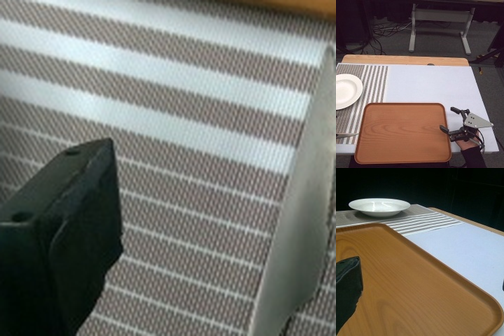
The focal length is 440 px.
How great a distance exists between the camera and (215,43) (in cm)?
18.1

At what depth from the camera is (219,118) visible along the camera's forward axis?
17.6cm

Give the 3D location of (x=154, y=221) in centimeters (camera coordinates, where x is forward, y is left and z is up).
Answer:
(17.6, 0.4, -2.1)

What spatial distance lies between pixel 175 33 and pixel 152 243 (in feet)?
0.288

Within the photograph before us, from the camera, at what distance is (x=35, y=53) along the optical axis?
20.5cm

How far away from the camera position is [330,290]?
0.500ft

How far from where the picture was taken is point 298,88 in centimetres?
16.8

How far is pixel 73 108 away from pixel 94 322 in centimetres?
8.9

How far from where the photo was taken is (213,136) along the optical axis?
17.5cm

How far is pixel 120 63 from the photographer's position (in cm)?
19.2

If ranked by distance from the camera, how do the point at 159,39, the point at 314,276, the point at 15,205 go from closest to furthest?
the point at 15,205, the point at 314,276, the point at 159,39

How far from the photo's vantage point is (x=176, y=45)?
0.610 ft

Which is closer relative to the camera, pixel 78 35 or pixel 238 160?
pixel 238 160

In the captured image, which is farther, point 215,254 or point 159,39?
point 159,39

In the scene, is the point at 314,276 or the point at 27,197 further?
the point at 314,276

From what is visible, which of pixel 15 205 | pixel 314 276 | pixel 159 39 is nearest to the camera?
pixel 15 205

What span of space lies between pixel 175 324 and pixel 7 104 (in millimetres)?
119

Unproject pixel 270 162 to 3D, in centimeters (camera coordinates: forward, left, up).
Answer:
(16.7, -4.0, 0.2)

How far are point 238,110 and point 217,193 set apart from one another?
0.034m

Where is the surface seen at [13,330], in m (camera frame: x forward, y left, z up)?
(0.078, 0.026, -0.028)

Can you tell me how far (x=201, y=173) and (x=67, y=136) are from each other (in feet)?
0.197

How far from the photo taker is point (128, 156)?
184 mm
